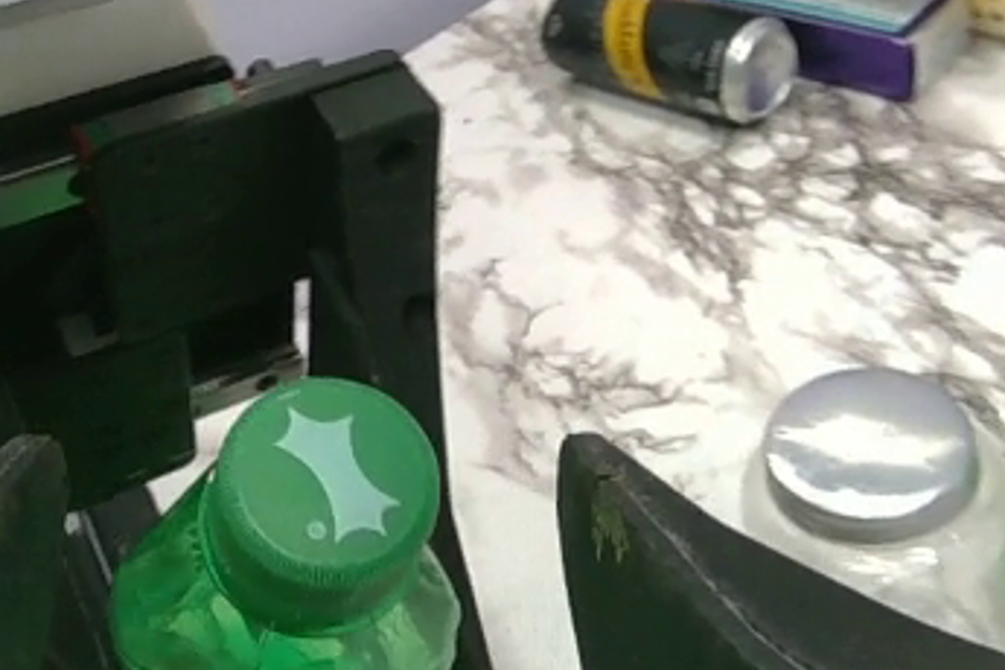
**Question:** From the camera's view, the small cap located at (866, 450) is not on which side of the green cap located at (324, 487): left or right?
**Answer:** left

**Question:** A curtain drawn across the picture starting from the left side would cover which first, the yellow label located at (627, 7) or the green bottle located at (284, 610)?
**Answer:** the green bottle

**Question:** Looking through the back of a transparency of this image, is the yellow label located at (627, 7) on the left or right of the green cap located at (324, 487)?
**Answer:** left

**Question:** If arms enter from the left and right edges of the photo and the nearer arm always does the grasp, should the left arm take the small cap located at (866, 450)?
**Answer:** no

**Question:** In a Cartesian frame with y pointing up over the image, would subtracting the y of the green cap located at (324, 487) from the y of the yellow label located at (627, 7) give a negative or positive number?
**Answer:** positive

**Question:** In pixel coordinates with the origin at the top-left and y increasing downward, which has the larger y value: the small cap located at (866, 450) or the yellow label located at (627, 7)?
**Answer:** the small cap

